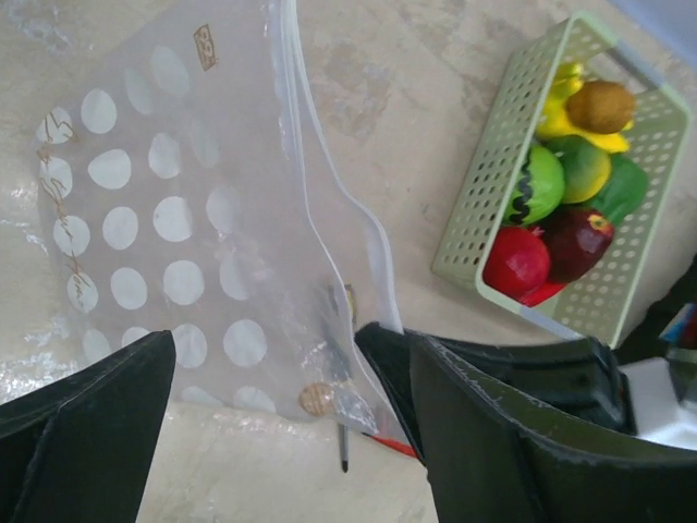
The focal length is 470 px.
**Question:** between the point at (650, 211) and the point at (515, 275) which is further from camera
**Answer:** point at (650, 211)

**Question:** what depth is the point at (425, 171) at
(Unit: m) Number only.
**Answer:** 0.499

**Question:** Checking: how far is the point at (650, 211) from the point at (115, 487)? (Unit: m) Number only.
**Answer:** 0.596

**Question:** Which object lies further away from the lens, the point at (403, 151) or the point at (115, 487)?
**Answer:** point at (403, 151)

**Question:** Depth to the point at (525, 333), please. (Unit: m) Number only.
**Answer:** 0.578

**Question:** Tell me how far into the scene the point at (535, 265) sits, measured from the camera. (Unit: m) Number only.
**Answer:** 0.474

